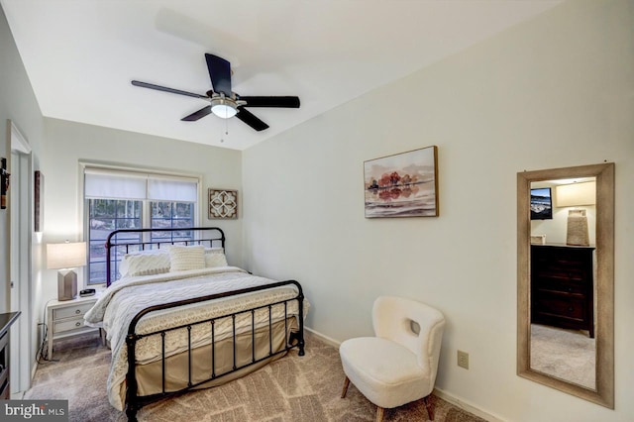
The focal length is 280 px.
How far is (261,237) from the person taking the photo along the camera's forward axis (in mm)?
4414

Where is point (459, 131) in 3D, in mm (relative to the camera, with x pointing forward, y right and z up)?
(2148, 1078, 605)

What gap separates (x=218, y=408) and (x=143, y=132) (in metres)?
3.55

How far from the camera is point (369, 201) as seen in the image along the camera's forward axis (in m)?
2.74

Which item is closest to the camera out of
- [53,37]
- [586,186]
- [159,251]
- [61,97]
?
[586,186]

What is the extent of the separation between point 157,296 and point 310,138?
233 centimetres

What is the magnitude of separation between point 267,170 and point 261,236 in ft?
3.34

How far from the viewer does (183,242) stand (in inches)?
168

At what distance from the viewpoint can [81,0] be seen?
5.36 ft

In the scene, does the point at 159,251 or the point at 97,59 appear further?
the point at 159,251

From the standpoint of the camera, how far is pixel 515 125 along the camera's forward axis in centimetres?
187

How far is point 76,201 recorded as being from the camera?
11.4 ft

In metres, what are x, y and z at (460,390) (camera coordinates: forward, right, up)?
(2.11, 1.06, -1.34)

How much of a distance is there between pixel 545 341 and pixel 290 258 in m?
2.71

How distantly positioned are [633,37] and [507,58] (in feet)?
1.89

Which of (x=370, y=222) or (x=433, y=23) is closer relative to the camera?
(x=433, y=23)

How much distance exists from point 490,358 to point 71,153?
4785 mm

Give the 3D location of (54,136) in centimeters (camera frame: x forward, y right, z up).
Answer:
(337, -311, 89)

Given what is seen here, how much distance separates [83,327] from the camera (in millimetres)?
3186

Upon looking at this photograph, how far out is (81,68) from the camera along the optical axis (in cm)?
234

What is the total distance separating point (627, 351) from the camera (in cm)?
147

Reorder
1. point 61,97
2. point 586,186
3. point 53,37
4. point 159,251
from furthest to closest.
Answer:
point 159,251
point 61,97
point 53,37
point 586,186

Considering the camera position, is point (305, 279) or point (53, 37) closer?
point (53, 37)
